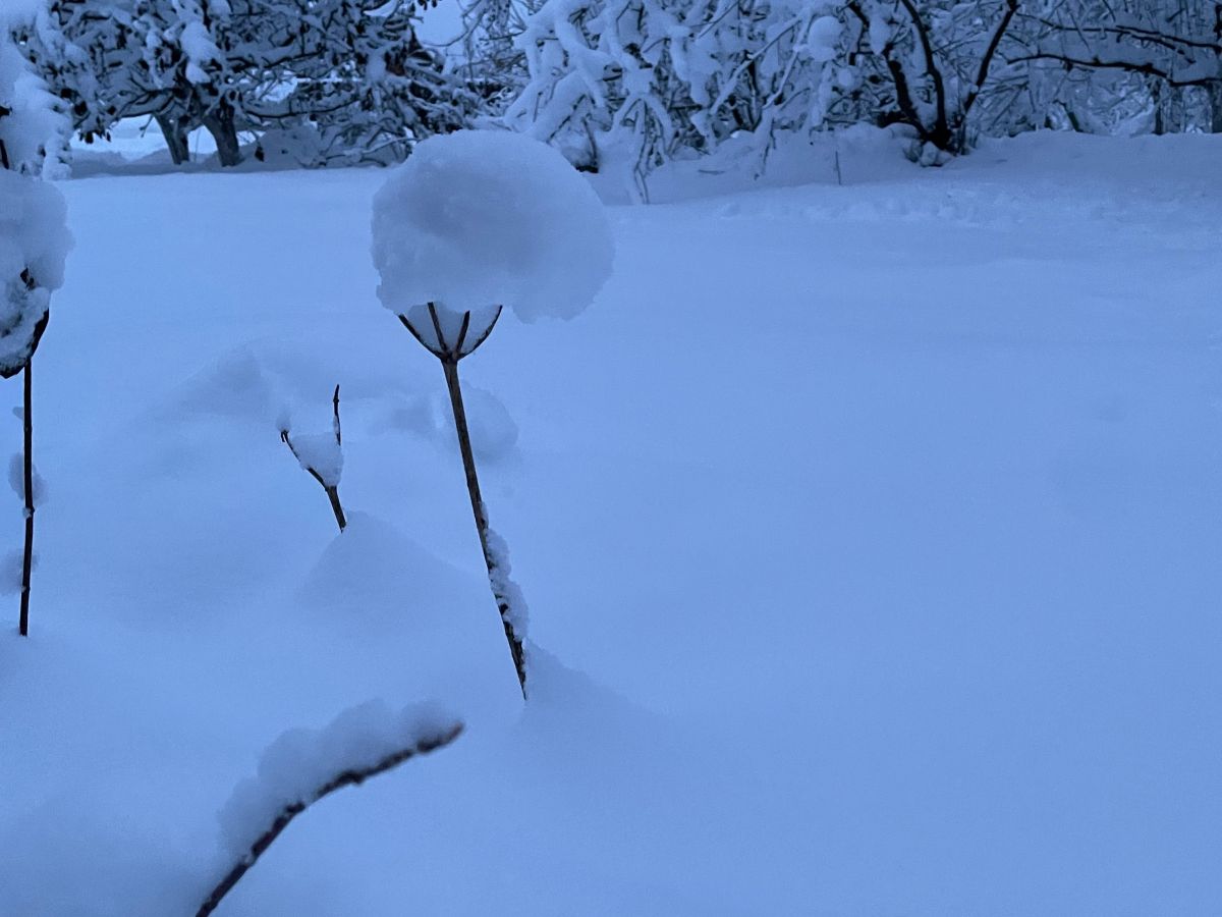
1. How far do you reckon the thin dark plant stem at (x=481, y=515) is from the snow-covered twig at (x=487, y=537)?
Roughly 1.3 cm in a straight line.
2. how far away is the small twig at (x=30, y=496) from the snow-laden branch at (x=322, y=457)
That's roughly 18.7 cm.
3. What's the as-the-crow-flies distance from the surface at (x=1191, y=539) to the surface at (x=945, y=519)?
Around 17.5 cm, point to point.
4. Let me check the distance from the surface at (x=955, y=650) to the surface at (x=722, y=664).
roughly 14.9 cm
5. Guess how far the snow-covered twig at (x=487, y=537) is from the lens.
The depth is 72.5 cm.
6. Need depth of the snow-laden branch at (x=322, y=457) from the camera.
Roughly 88.9 cm from the viewpoint.
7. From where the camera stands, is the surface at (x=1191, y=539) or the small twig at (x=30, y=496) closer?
The small twig at (x=30, y=496) is the nearer one.
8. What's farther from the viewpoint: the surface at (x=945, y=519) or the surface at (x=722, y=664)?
The surface at (x=945, y=519), it's more distant.
